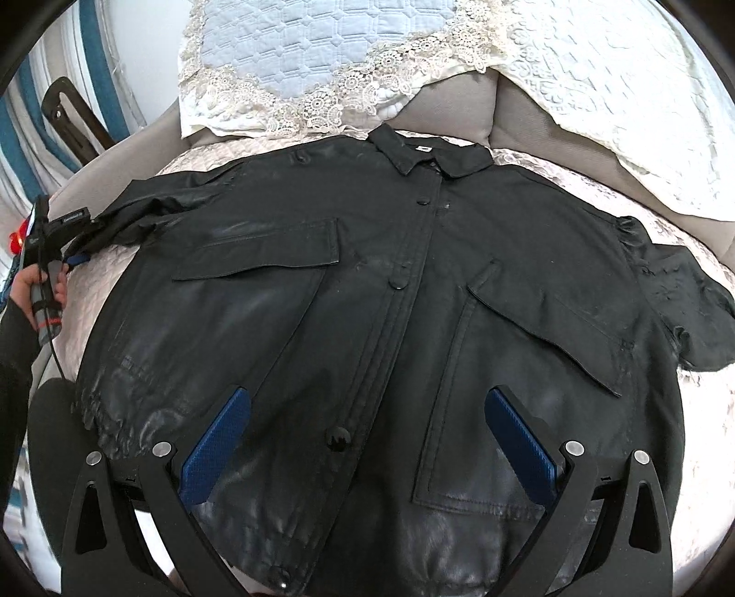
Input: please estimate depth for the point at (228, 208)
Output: 28.8 cm
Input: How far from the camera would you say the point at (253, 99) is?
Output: 40.6 cm
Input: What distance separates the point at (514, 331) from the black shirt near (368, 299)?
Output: 11.5 cm
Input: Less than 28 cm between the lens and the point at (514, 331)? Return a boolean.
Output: true
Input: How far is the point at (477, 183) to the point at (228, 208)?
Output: 30.7 cm
